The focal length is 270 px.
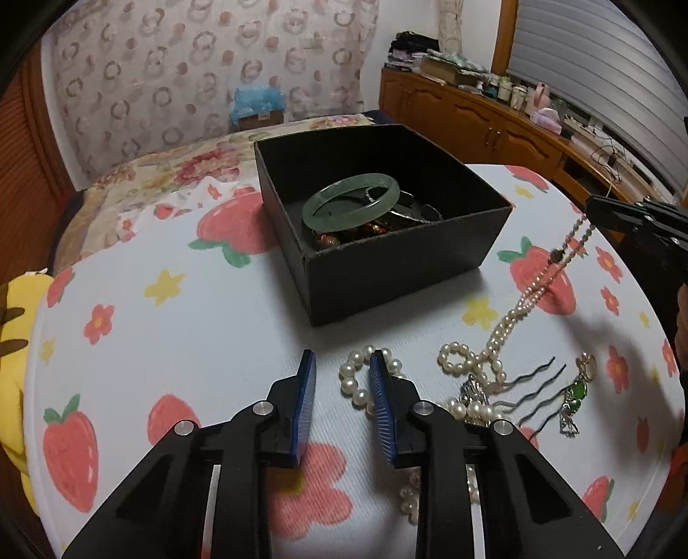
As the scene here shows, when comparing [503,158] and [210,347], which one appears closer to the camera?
[210,347]

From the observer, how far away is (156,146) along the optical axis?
1.290 metres

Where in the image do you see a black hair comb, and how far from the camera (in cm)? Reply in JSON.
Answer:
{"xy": [533, 396], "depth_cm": 11.9}

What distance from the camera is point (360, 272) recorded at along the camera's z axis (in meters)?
0.116

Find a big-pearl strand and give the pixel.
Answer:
(351, 387)

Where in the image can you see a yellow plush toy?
(12, 326)

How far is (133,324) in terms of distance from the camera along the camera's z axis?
134mm

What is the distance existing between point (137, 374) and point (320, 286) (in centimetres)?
12.3

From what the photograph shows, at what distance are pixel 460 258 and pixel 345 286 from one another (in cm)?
7.7

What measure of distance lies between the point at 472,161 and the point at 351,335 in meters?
1.531

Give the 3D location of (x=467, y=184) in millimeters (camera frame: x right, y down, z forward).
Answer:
(84, -74, 155)

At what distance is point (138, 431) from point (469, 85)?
1860mm

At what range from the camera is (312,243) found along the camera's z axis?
175mm

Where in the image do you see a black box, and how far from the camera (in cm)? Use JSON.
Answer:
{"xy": [387, 275], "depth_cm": 12.8}

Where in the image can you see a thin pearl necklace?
(516,310)

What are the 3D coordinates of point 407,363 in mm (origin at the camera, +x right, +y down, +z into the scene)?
(33, 37, 132)

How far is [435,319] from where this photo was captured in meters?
0.148

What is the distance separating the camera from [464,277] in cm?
16.8

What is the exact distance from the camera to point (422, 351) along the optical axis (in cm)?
13.6

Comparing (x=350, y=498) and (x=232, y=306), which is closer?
(x=350, y=498)

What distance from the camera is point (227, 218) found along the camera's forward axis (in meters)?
0.193

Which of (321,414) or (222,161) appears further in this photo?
(222,161)

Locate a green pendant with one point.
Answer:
[576,391]
